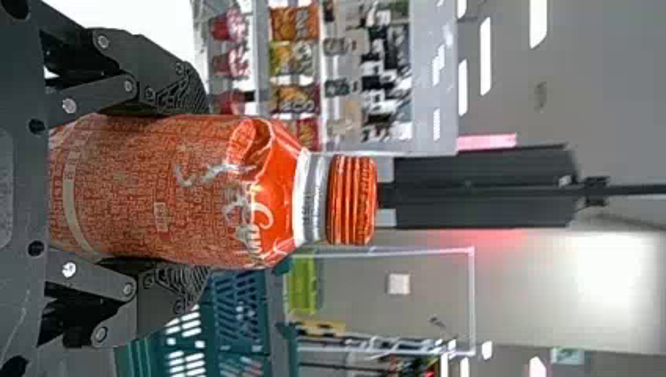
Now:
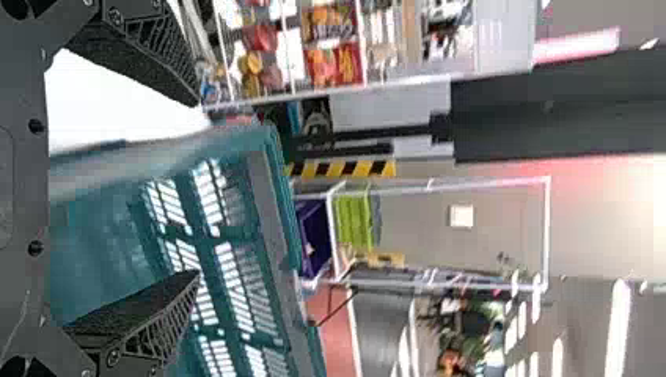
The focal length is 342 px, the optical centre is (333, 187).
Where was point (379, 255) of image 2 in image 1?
[319, 323]
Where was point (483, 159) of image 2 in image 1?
[419, 225]
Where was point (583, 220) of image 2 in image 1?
[501, 289]
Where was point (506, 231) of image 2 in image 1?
[438, 298]
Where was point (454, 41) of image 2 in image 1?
[389, 133]
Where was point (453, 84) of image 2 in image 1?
[396, 159]
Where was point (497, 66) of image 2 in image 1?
[429, 150]
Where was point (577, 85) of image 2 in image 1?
[489, 169]
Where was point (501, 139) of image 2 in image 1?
[434, 208]
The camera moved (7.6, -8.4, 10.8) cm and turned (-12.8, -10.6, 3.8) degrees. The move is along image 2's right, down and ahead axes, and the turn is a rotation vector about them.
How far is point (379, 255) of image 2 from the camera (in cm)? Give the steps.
In image 1: (319, 323)
Lens distortion: small
Without the rotation = (319, 323) rotated by (12.8, 10.6, -3.8) degrees = (388, 240)
Parallax in y = 240 − 255 = -15 px
Pixels from centre = 240 − 187 = 53 px
Depth = (focal length × move down − pixels from centre × move ahead) ÷ parallax = (342 × (-8.4) − 53 × 10.8) ÷ (-15) = (-2872.8 − 572.4) ÷ (-15) = -3445.2 ÷ (-15) = 229.7 cm
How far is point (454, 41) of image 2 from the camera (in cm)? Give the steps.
In image 1: (389, 133)
Lens distortion: small
Without the rotation = (389, 133) rotated by (12.8, 10.6, -3.8) degrees = (456, 39)
Parallax in x = 456 − 454 = 2 px, too small to triangulate
Estimated depth ≈ 642.7 cm
